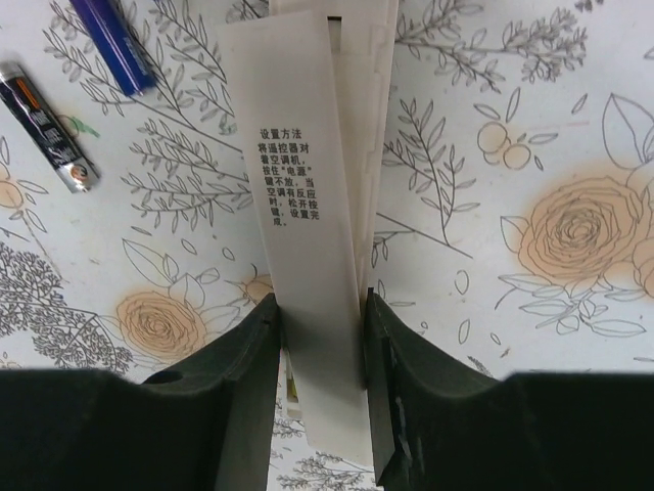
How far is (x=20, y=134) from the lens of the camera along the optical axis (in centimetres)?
13.8

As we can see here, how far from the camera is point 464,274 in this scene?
0.150 m

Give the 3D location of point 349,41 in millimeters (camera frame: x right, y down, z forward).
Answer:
(6, -54, 103)

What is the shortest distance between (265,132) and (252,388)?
0.064 m

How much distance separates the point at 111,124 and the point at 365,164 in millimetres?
86

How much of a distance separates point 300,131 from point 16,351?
0.624 ft

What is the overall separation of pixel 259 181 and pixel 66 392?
0.086 metres

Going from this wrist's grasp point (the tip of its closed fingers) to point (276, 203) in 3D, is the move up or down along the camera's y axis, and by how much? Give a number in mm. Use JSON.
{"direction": "up", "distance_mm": 33}

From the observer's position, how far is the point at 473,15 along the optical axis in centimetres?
10.8

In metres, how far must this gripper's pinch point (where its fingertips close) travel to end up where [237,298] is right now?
0.039

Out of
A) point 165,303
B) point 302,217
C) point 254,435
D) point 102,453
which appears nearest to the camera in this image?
point 102,453

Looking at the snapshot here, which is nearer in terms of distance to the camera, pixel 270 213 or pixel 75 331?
pixel 270 213

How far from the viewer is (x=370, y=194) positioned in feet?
0.393

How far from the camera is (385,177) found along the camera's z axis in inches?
5.26

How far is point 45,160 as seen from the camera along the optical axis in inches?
5.58

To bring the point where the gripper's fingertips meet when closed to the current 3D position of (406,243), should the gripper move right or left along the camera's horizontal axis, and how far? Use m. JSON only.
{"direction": "right", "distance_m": 0.030}

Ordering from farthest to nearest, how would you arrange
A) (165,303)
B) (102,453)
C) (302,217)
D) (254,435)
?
(165,303) → (302,217) → (254,435) → (102,453)

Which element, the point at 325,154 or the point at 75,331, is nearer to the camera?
the point at 325,154

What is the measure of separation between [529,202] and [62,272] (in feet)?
0.603

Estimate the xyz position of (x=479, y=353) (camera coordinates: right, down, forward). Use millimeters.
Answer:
(64, 44, 168)

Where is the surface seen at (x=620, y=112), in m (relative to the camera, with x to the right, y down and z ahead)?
(0.086, -0.041, 0.117)

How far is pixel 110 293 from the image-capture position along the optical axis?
170 millimetres

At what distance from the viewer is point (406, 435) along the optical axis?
75mm

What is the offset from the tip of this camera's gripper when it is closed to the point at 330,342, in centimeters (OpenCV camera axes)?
(0.2, 1.2, -1.3)

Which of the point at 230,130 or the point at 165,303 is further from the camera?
the point at 165,303

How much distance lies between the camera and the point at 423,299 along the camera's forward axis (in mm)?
157

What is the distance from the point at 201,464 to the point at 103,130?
11.7 centimetres
